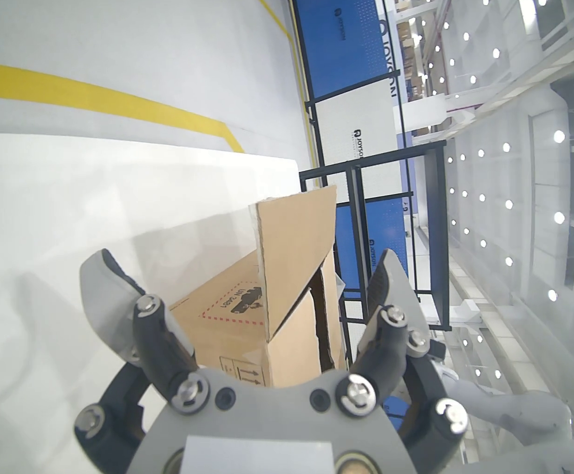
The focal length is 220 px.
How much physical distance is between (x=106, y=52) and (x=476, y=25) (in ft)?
20.986

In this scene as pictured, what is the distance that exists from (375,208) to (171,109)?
8.553 ft

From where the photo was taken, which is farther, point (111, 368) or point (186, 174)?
point (186, 174)

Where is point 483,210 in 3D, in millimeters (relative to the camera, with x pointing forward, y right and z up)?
(5481, 4798, 643)

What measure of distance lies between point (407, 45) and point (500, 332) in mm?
6184

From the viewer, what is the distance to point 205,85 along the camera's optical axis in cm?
127.6

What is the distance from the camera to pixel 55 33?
2.015 ft

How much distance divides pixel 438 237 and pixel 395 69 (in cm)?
249.6

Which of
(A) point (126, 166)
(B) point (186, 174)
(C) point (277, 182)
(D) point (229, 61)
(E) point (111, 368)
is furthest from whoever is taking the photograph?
(D) point (229, 61)

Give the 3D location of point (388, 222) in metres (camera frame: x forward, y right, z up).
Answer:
(2.966, 1.316, 0.184)

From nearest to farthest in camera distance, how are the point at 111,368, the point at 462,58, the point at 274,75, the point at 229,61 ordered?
the point at 111,368, the point at 229,61, the point at 274,75, the point at 462,58

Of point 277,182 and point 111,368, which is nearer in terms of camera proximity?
point 111,368

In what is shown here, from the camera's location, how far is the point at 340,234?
325.1 centimetres

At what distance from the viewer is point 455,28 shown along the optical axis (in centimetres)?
419.5

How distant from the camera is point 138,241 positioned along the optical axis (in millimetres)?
244

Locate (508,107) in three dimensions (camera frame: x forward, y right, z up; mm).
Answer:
(4586, 4705, 2746)

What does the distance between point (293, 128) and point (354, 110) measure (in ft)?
2.775

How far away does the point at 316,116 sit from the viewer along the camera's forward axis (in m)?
2.964

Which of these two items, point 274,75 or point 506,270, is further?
point 506,270

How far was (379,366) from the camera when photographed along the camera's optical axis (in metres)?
0.065

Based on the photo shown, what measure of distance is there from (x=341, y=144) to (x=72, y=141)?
10.205ft

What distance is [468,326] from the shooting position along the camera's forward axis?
493.1cm

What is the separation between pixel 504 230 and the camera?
4981 mm
